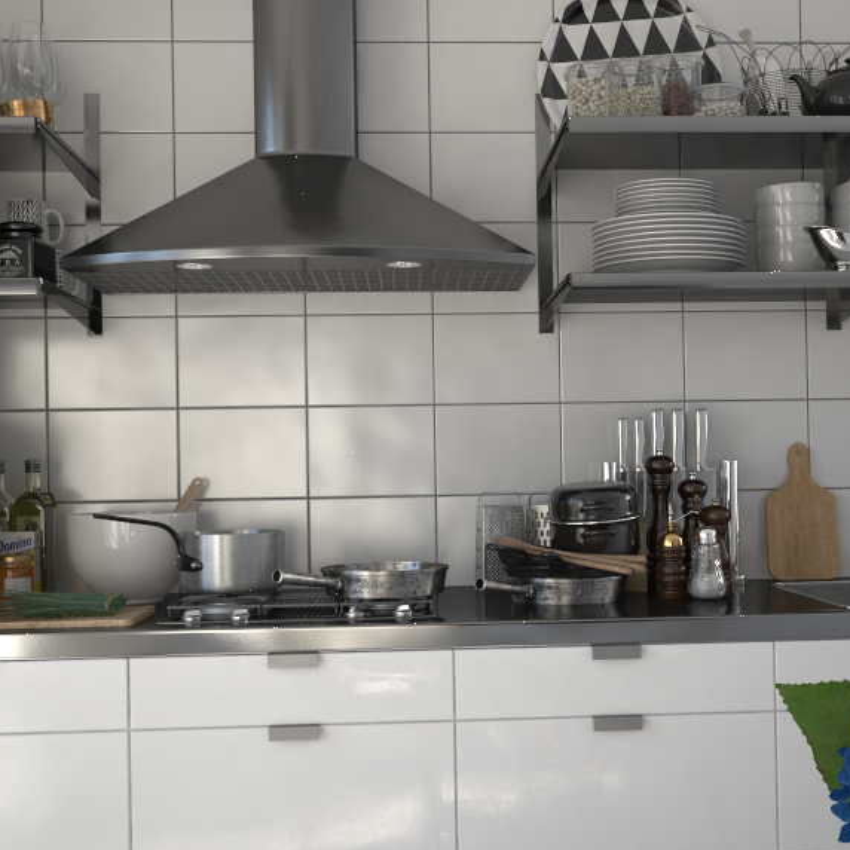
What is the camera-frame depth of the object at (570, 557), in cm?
238.6
